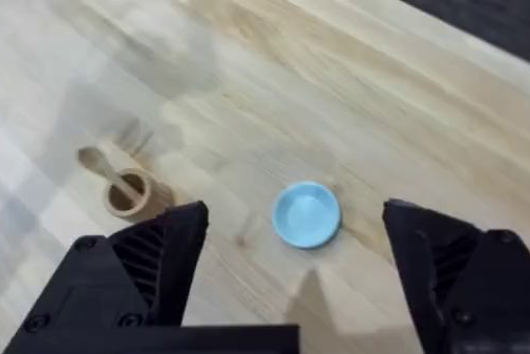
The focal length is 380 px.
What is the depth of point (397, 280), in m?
0.42
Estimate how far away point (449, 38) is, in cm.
51.3
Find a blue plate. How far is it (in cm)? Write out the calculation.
Position in the image: (305, 214)
Endpoints: (272, 215), (341, 215)
Apparent size = 341 - 272 = 69 px
Physical size ≈ 8.1 cm
Distance from the camera = focal length · physical size / apparent size = 380 · 8.1 / 69 = 44.6 cm
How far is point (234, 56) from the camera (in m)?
0.55
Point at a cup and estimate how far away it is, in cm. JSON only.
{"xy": [129, 193], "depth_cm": 45.4}
